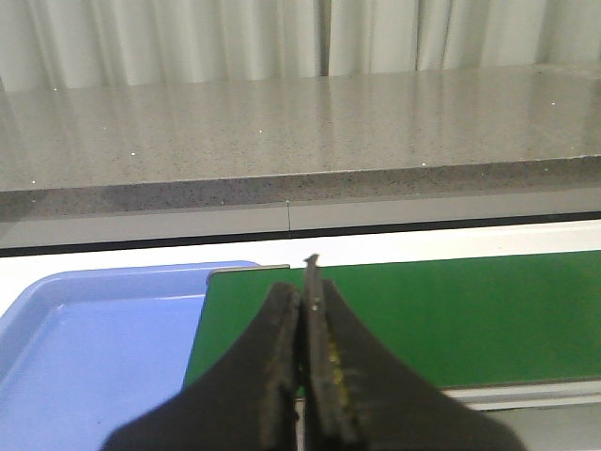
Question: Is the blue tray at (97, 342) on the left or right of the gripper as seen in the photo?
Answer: The blue tray at (97, 342)? left.

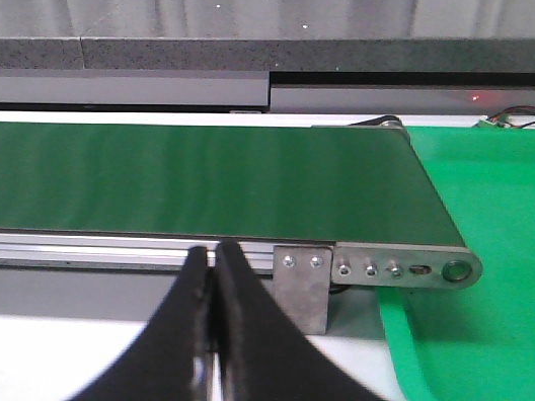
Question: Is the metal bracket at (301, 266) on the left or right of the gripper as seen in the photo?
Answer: The metal bracket at (301, 266)? right.

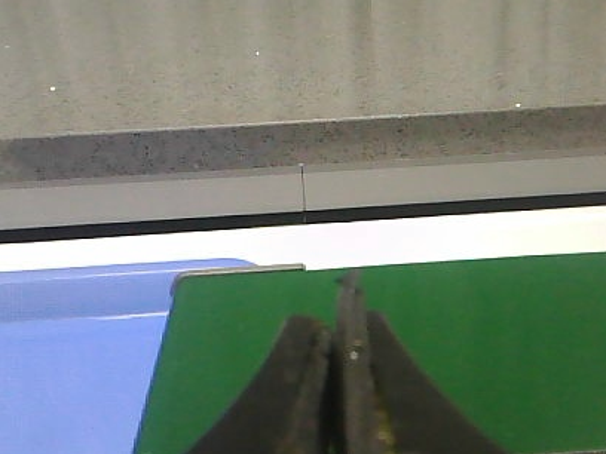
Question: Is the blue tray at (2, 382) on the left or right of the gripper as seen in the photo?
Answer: The blue tray at (2, 382)? left.

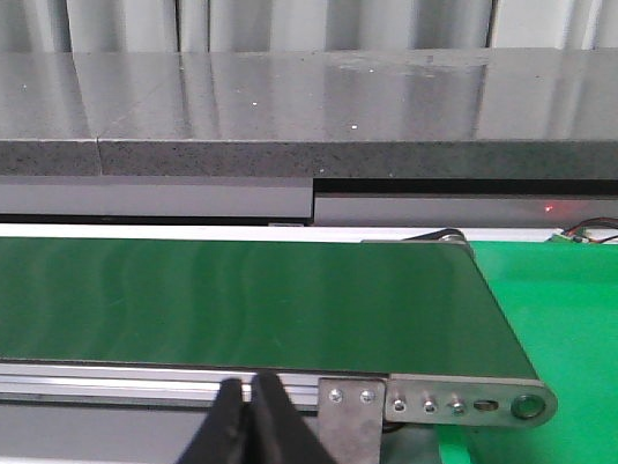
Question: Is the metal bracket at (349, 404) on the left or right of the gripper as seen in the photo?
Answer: The metal bracket at (349, 404)? right.

